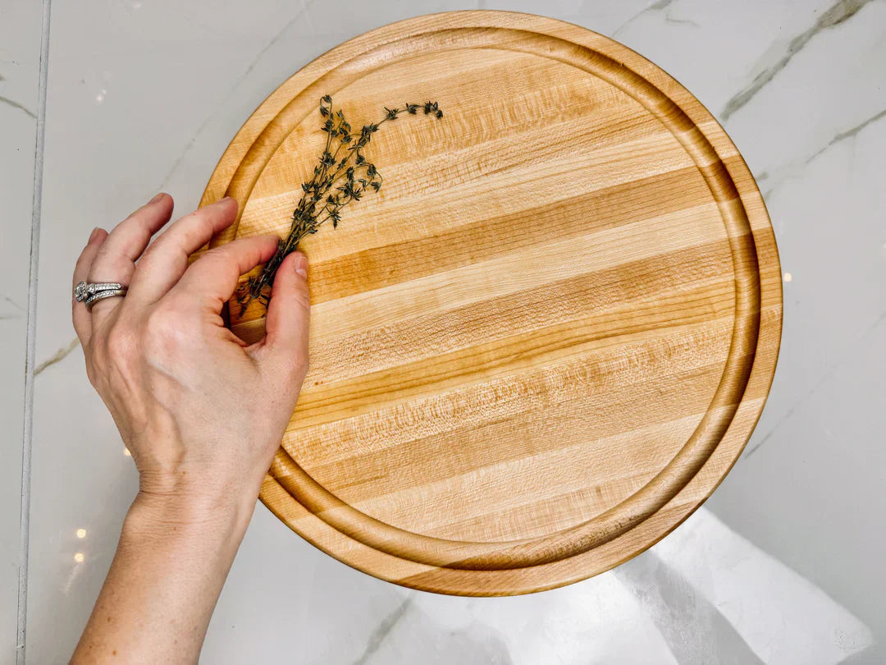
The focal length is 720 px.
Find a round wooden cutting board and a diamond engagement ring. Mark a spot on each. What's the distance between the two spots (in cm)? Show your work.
Round wooden cutting board: at (513, 304), depth ≈ 34.5 cm
Diamond engagement ring: at (97, 291), depth ≈ 33.4 cm
Difference across the image ≈ 19.5 cm
Depth difference = 34.5 - 33.4 = 1.1 cm
Straight-line distance = √(difference across the image² + depth difference²) = √(19.5² + 1.1²) = 19.5 cm
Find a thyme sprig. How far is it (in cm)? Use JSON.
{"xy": [331, 185], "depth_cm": 34.7}
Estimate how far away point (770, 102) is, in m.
0.460
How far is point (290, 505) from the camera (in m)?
0.337
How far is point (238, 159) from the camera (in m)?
0.356
